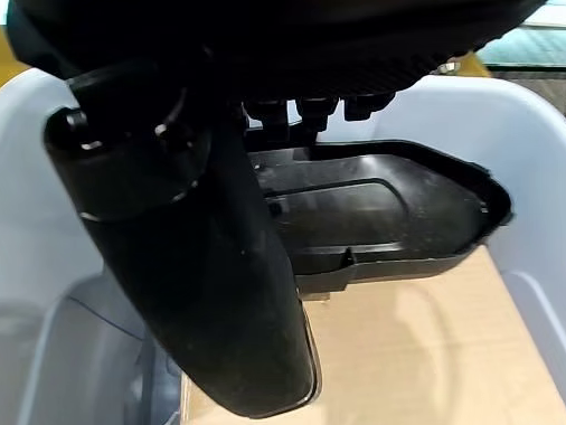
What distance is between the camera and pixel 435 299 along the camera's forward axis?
0.24 metres

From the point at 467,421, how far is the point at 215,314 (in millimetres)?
202

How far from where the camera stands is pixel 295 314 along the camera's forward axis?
0.08 m

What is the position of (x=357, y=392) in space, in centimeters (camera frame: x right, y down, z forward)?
(4.6, 11.1, 20.7)

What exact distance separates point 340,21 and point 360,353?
212 millimetres

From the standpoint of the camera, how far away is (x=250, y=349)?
79 mm

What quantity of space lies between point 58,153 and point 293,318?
0.194 ft

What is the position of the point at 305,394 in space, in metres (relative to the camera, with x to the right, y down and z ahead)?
(0.007, 0.055, 0.101)

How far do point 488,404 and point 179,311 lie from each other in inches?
8.46

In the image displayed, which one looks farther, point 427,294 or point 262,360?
point 427,294

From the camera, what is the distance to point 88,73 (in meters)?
0.05

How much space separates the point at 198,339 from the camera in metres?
0.07

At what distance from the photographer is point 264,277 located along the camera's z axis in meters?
0.07

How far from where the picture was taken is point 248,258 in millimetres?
66

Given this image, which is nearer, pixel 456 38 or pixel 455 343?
pixel 456 38

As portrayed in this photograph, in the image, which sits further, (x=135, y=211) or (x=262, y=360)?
(x=262, y=360)

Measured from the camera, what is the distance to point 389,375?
0.695 ft
